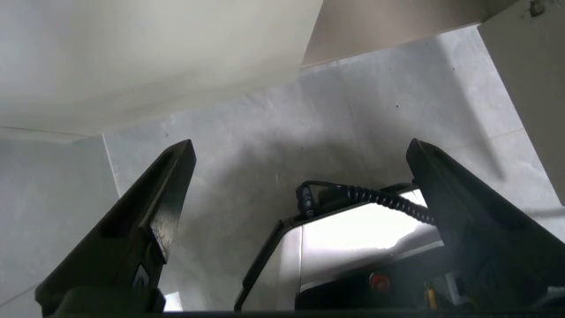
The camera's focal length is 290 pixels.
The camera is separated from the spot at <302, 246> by 42 cm.
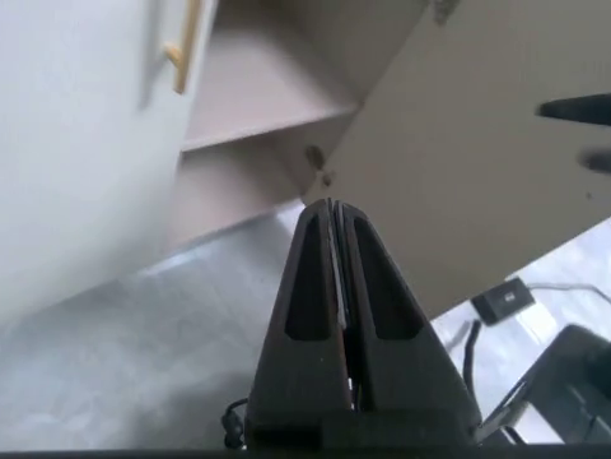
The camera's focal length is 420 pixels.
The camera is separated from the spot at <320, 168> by 96 cm.
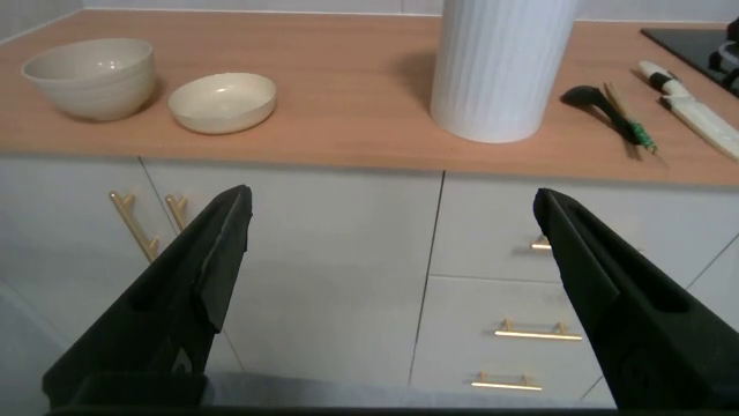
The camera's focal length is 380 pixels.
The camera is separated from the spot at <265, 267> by 60 cm.
